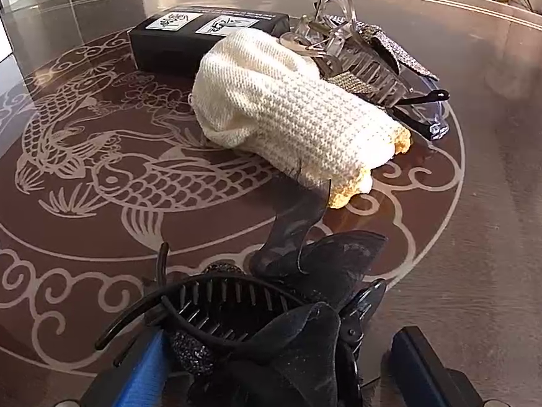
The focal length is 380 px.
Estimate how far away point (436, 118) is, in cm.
18.5
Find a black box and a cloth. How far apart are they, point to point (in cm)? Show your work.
Black box: at (169, 43), depth ≈ 22.3 cm
Cloth: at (262, 99), depth ≈ 15.7 cm
Difference across the image ≈ 9.3 cm
Depth difference = 22.3 - 15.7 = 6.6 cm
Distance = √(difference across the image² + depth difference²) = √(9.3² + 6.6²) = 11.4 cm
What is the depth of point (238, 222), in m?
0.160
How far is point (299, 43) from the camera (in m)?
0.179
